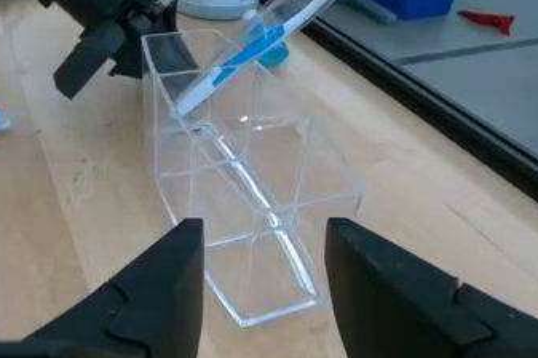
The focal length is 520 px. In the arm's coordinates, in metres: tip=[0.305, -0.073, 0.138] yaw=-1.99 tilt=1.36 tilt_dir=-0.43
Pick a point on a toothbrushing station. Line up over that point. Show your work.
Toothbrushing station: at (237, 187)
Spot straight below the gripper: below the picture
Gap right in the picture ≈ 0.009 m
Gap up in the picture ≈ 0.194 m
Picture right, in the arm's axes = (cos(yaw), sin(yaw)) = (cos(-1.99), sin(-1.99)) = (-0.407, -0.913)
Picture up, in the arm's axes = (-sin(yaw), cos(yaw)) = (0.913, -0.407)
Move = gap right * picture right + gap up * picture up = 0.009 * (-0.407, -0.913) + 0.194 * (0.913, -0.407) = (0.173, -0.087) m
Target = tip + move = (0.305, -0.073) + (0.173, -0.087) = (0.478, -0.160) m
Length of the move = sqrt(0.173^2 + (-0.087)^2) = 0.194 m
Lined up before moving (within 0.02 m)? 0.194 >= 0.02, so no
